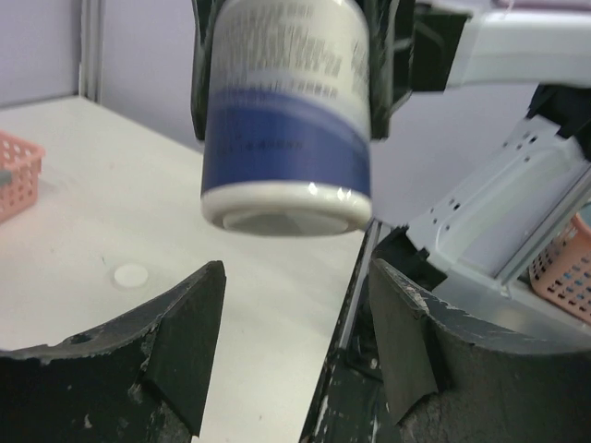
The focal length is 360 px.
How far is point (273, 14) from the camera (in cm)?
9.3
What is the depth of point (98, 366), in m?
0.06
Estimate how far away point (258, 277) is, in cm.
52.6
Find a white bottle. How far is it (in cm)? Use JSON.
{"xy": [286, 159], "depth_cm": 8.5}
